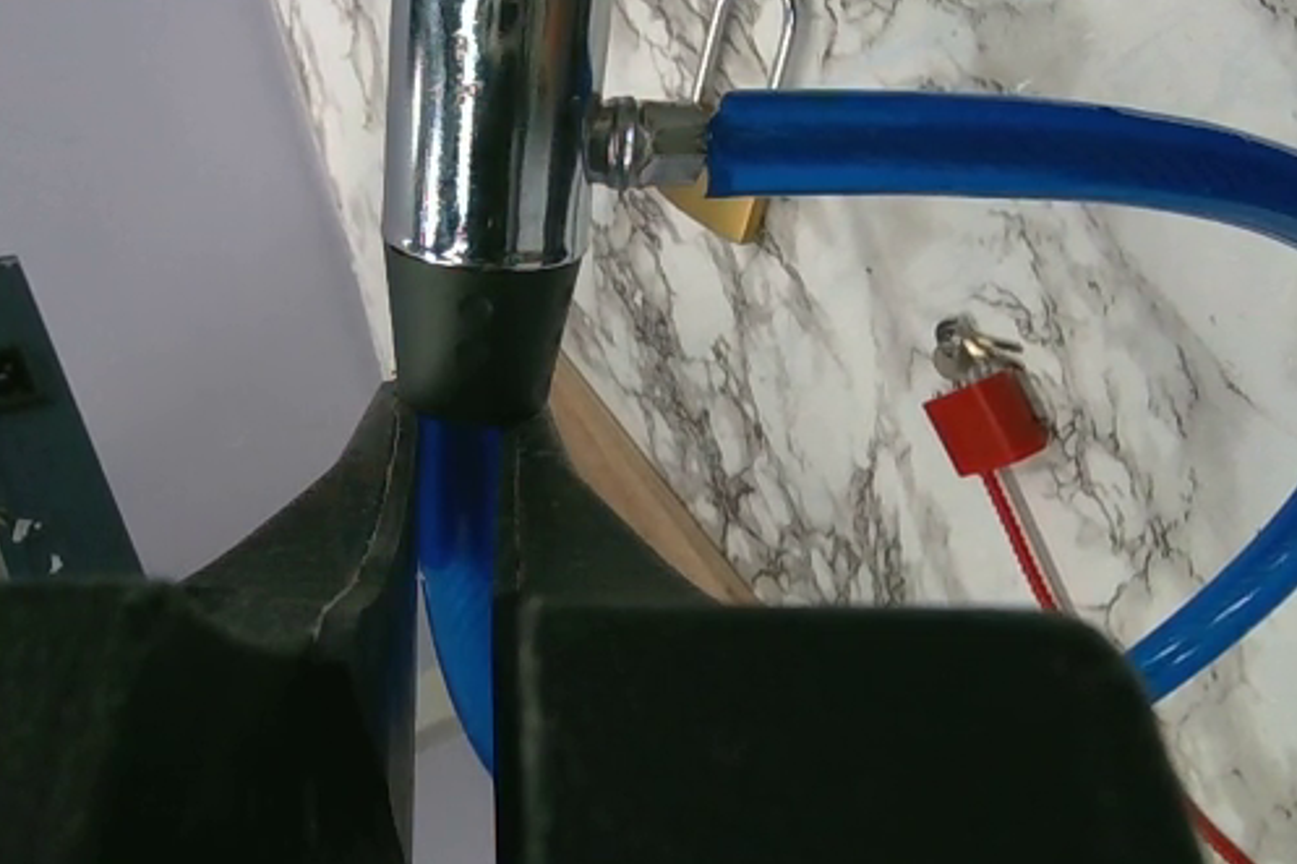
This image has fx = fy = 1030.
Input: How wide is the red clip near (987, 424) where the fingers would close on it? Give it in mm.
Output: My estimate is 33 mm.
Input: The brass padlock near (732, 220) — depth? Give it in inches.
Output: Roughly 17.6 in from the viewpoint.
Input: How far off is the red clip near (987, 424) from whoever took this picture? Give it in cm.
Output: That's 35.7 cm.
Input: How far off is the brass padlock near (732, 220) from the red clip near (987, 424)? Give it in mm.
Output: I get 139 mm.
